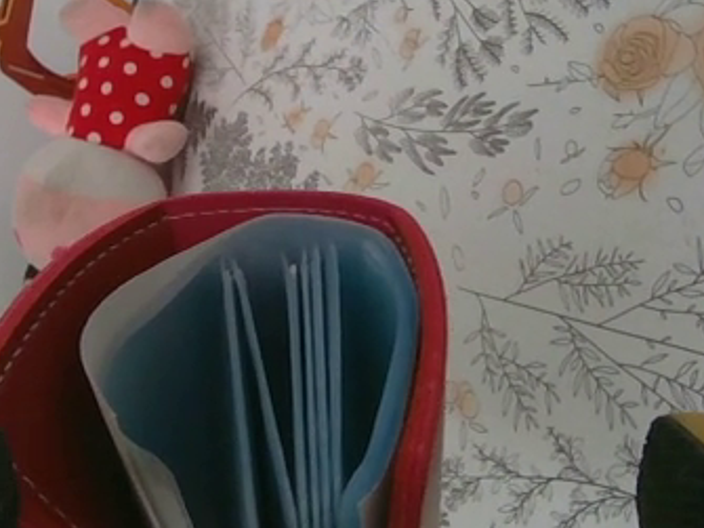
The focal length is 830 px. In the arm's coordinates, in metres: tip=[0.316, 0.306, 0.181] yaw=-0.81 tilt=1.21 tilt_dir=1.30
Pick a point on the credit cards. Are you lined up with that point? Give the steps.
Credit cards: pixel (312, 432)
Going straight down, the gripper lands at: (379, 463)
Offset right in the image ≈ -0.009 m
Offset up in the image ≈ 0.004 m
Image right, in the arm's axes = (cos(yaw), sin(yaw)) = (cos(-0.81), sin(-0.81)) = (0.689, -0.724)
Image up, in the arm's axes = (-sin(yaw), cos(yaw)) = (0.724, 0.689)
Move = offset right × image right + offset up × image up = -0.009 × (0.689, -0.724) + 0.004 × (0.724, 0.689) = (-0.003, 0.009) m
New position = tip + move = (0.316, 0.306) + (-0.003, 0.009) = (0.313, 0.315) m
Length of the move = √((-0.003)² + 0.009²) = 0.009 m
Lined up (within 0.02 m)? 0.009 < 0.02, so yes
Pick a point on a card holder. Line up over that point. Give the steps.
Card holder: pixel (215, 285)
Going straight down, the gripper lands at: (379, 463)
Offset right in the image ≈ -0.021 m
Offset up in the image ≈ 0.026 m
Image right, in the arm's axes = (cos(yaw), sin(yaw)) = (cos(-0.81), sin(-0.81)) = (0.689, -0.724)
Image up, in the arm's axes = (-sin(yaw), cos(yaw)) = (0.724, 0.689)
Move = offset right × image right + offset up × image up = -0.021 × (0.689, -0.724) + 0.026 × (0.724, 0.689) = (0.004, 0.033) m
New position = tip + move = (0.316, 0.306) + (0.004, 0.033) = (0.320, 0.339) m
Length of the move = √(0.004² + 0.033²) = 0.033 m
Lined up before the move (within 0.02 m)? 0.033 ≥ 0.02, so no
